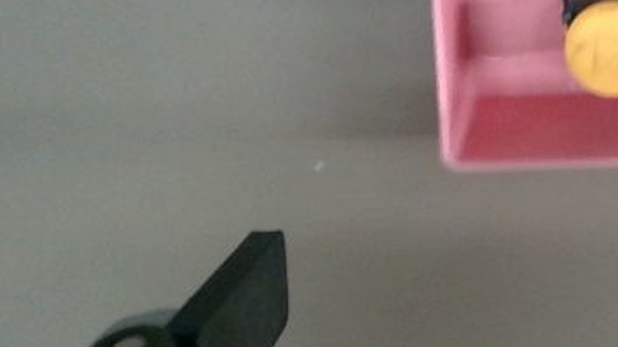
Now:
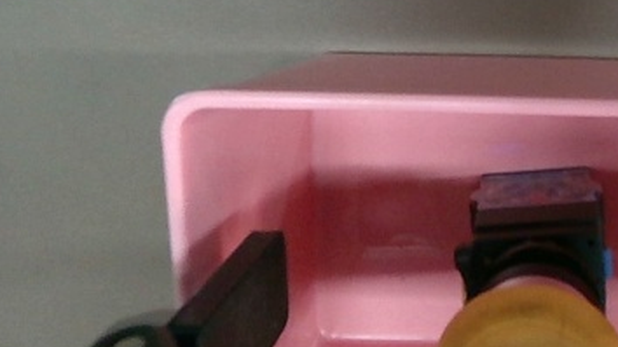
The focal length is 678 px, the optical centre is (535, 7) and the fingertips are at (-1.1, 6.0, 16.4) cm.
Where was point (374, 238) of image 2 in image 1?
[505, 31]
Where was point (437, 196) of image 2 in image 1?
[539, 4]
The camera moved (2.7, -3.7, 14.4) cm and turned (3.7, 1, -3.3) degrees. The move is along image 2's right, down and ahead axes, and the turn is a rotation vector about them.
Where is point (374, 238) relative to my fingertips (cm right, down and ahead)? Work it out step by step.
Match in image 1: (505, 31)
Lens distortion: small
Corrected for the turn = (505, 31) rotated by (-3.7, -1, 3.3) degrees = (490, 73)
Disparity in y = 73 − 238 = -165 px
Pixels from centre = 73 − 7 = 66 px
Depth = (focal length × move down − pixels from centre × move ahead) / disparity = (678 × (-3.7) − 66 × 14.4) / (-165) = (-2508.6 − 950.4) / (-165) = -3459 / (-165) = 21.0 cm
Right of the camera = (x − centre x) × depth / focal length = (374 − 535) × 21.0 / 678 = -5.0 cm
Down from the camera = (y − centre y) × depth / focal length = (238 − 7) × 21.0 / 678 = 7.2 cm
Offset = (right, down, depth) − fingertips = (-5.0, 7.2, 21.0) − (-1.1, 6.0, 16.4) = (-3.9, 1.2, 4.6) cm
Between the fingers? no
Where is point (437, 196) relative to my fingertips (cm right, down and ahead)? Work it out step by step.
Match in image 1: (539, 4)
Lens distortion: small
Corrected for the turn = (539, 4) rotated by (-3.7, -1, 3.3) degrees = (526, 48)
Disparity in y = 48 − 196 = -148 px
Pixels from centre = 48 − 7 = 41 px
Depth = (focal length × move down − pixels from centre × move ahead) / disparity = (678 × (-3.7) − 41 × 14.4) / (-148) = (-2508.6 − 590.4) / (-148) = -3099 / (-148) = 20.9 cm
Right of the camera = (x − centre x) × depth / focal length = (437 − 535) × 20.9 / 678 = -3.0 cm
Down from the camera = (y − centre y) × depth / focal length = (196 − 7) × 20.9 / 678 = 5.8 cm
Offset = (right, down, depth) − fingertips = (-3.0, 5.8, 20.9) − (-1.1, 6.0, 16.4) = (-1.9, -0.2, 4.5) cm
Between the fingers? no
